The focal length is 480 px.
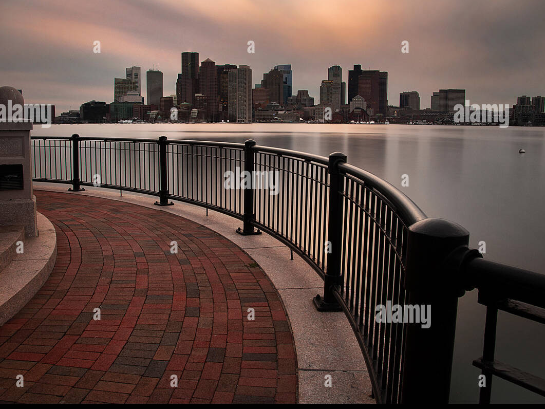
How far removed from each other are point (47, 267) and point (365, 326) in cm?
379

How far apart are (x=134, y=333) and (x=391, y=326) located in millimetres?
2419

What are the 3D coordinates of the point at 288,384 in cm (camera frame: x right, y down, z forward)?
(12, 129, 341)

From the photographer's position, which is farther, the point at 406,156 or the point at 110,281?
the point at 406,156

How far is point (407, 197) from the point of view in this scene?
2.60m

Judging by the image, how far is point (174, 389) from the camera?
3.26 m

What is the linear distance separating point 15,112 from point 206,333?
14.2 ft

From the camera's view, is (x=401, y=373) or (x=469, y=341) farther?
(x=469, y=341)

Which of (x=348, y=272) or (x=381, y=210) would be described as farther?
(x=348, y=272)

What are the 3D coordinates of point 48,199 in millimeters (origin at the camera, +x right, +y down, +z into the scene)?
(-5027, -109, 10460)

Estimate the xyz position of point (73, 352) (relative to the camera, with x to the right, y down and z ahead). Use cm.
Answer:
(-160, 119, 375)

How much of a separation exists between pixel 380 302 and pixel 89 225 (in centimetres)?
620

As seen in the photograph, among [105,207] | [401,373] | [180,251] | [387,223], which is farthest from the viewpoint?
[105,207]

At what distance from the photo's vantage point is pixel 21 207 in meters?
6.38

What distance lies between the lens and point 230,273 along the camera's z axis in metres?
5.75

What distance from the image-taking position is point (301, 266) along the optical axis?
20.3 ft

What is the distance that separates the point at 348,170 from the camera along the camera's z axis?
13.8ft

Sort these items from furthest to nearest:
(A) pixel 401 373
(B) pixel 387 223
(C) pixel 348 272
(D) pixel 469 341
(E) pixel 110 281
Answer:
(D) pixel 469 341, (E) pixel 110 281, (C) pixel 348 272, (B) pixel 387 223, (A) pixel 401 373

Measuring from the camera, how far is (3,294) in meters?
4.39

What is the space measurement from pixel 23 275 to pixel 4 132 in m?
2.43

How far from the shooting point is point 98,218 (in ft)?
28.1

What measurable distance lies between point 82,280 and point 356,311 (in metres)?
3.25

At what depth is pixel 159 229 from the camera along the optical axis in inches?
310
